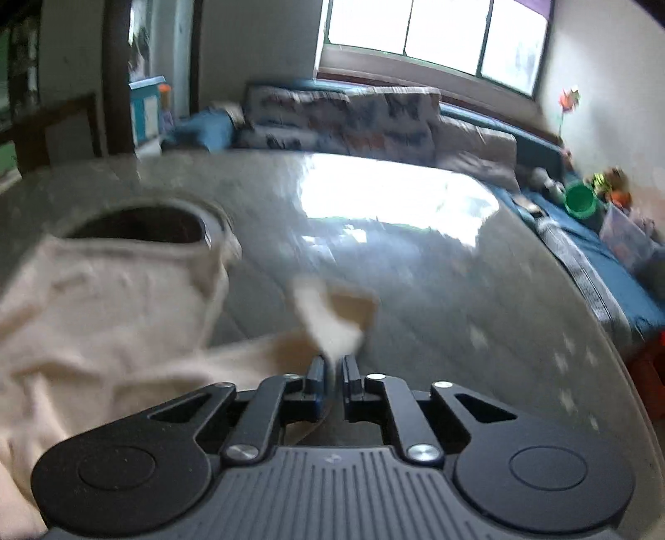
Query: Okay, the spot at pixel (162, 158) versus the spot at pixel (528, 99): which one's closer to the camera? Answer in JSON.
Result: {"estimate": "spot at pixel (162, 158)"}
Query: Between the spot at pixel (134, 272) and the spot at pixel (140, 100), how far is it? Give it in meters. Answer in JSON.
Result: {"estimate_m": 3.10}
Query: Estimate the depth separation of the spot at pixel (506, 131) relative to the spot at pixel (134, 272). Give it in meters. Answer in JSON.
Result: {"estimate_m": 1.38}
